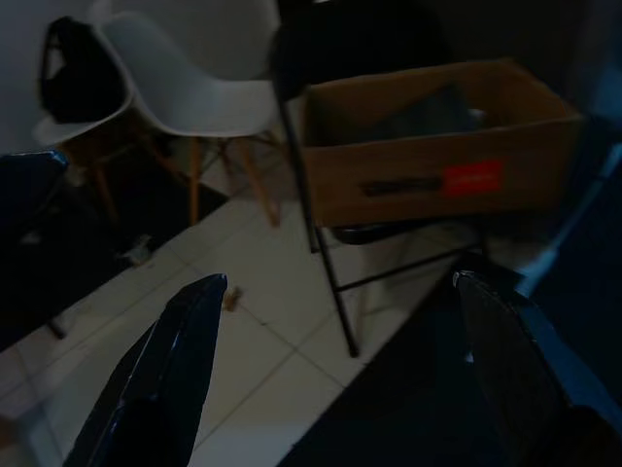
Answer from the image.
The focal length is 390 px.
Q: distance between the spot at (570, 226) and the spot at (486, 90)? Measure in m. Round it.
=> 0.53 m
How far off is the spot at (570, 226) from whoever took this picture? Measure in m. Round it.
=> 1.10 m
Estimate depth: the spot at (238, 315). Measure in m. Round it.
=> 1.11 m
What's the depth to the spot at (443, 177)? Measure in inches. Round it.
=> 26 in
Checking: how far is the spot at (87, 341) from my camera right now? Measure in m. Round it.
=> 1.15 m
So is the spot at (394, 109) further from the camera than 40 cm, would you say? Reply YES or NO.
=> YES
